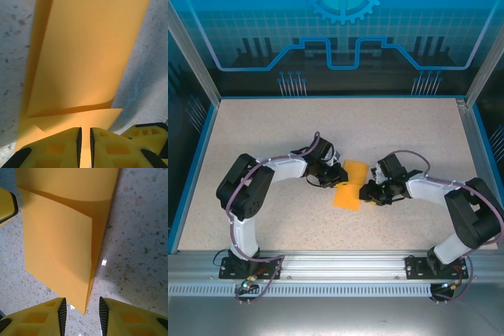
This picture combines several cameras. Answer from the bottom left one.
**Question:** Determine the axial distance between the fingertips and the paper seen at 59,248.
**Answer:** Roughly 4 cm ahead of the tips.

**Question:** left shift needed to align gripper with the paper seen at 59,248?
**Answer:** yes

